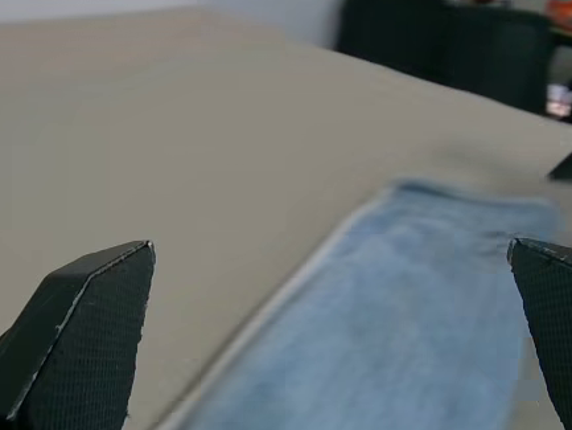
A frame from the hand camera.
**Question:** Is the surface at (568, 331) in excess of 20 centimetres from the lens? Write 1 for yes and 0 for no.
**Answer:** 0

**Question:** The surface at (488, 259) or the surface at (243, 338), farther from camera?
**Answer:** The surface at (488, 259)

**Question:** The surface at (292, 226) from the surface at (481, 398), distance, in cm?
**Answer:** Around 14.9 centimetres

**Question:** Where along the depth axis is the surface at (180, 368), counting from the camera, in cm?
**Answer:** Around 21.4 centimetres

**Question:** Tell me the distance from the viewpoint to the surface at (481, 398). Use cm.
**Answer:** Around 21.9 centimetres

**Question:** When you look at this photo, can you tell me which of the two, the surface at (406, 291) or the surface at (292, 226), is positioned farther away from the camera that took it?
**Answer:** The surface at (292, 226)

**Question:** I'm wondering how far the surface at (243, 338) is from the surface at (568, 331). Use cm.
**Answer:** Around 16.8 centimetres

**Question:** Between the surface at (180, 368) and the surface at (488, 259), how far is it, in cm?
**Answer:** Around 20.0 centimetres

